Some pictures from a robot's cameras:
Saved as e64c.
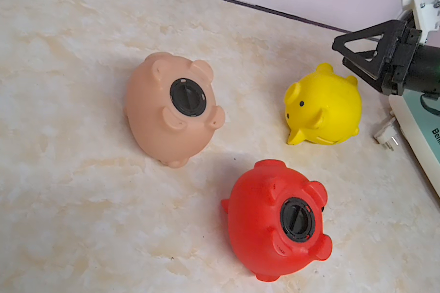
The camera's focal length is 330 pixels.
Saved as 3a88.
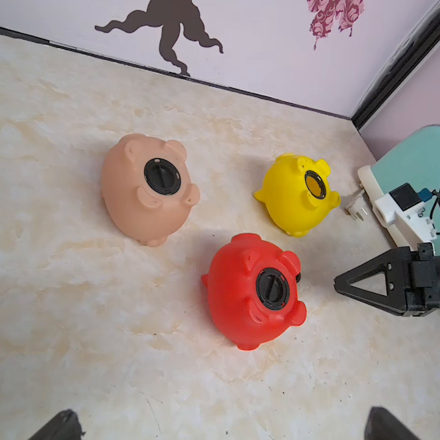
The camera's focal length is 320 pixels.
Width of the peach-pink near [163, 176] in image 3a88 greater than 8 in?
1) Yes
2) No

2)

